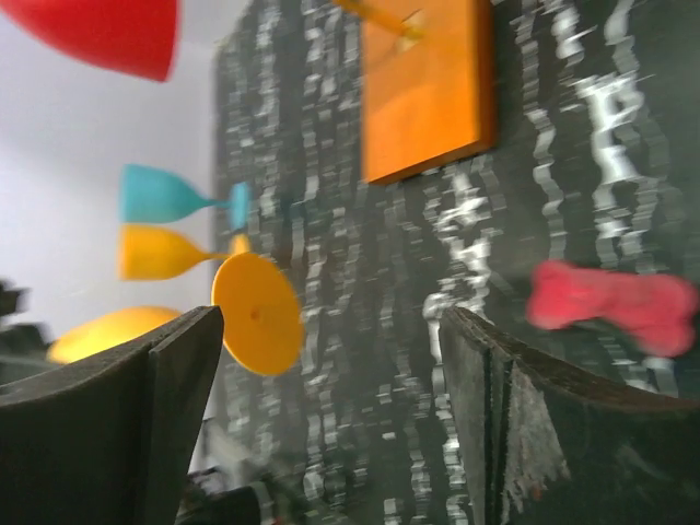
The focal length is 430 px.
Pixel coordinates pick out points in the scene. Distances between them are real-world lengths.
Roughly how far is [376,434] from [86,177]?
0.663 meters

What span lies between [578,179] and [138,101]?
79.4 centimetres

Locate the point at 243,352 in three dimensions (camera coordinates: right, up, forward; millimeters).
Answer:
(-58, -46, 231)

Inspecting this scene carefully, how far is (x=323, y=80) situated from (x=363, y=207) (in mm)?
173

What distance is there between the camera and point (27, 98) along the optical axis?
2.263 ft

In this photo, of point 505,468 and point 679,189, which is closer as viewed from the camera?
point 505,468

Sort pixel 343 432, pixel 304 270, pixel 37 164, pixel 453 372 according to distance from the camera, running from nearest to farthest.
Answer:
pixel 453 372, pixel 343 432, pixel 304 270, pixel 37 164

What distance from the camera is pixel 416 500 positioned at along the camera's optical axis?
0.333 metres

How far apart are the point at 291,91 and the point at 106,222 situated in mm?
426

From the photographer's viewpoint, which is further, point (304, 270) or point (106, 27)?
point (304, 270)

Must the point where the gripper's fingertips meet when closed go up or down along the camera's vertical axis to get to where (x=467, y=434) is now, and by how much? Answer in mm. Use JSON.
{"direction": "down", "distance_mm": 28}

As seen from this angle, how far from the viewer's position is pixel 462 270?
0.995 feet

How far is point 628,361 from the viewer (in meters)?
0.212

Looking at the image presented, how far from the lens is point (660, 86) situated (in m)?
0.204

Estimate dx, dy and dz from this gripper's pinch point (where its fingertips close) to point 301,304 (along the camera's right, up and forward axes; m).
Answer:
(-0.050, -0.027, 0.353)

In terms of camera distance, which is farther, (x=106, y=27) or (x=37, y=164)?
(x=37, y=164)

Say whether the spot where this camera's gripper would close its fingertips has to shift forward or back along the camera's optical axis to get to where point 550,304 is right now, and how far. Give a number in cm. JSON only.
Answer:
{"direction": "forward", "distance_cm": 7.8}

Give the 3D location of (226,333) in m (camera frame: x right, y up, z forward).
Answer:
(-0.065, -0.035, 0.226)

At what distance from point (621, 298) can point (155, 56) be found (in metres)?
0.316

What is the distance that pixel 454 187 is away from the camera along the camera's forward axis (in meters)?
0.312

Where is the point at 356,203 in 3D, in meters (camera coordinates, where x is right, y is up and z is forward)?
(0.005, 0.060, 0.415)

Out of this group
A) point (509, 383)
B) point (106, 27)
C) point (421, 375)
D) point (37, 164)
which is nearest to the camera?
point (509, 383)

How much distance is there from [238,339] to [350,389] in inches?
8.14

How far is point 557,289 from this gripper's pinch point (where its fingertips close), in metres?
0.138

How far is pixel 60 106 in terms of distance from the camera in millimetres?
715

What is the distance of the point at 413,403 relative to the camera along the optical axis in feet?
1.114

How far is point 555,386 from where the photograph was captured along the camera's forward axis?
7.7 centimetres
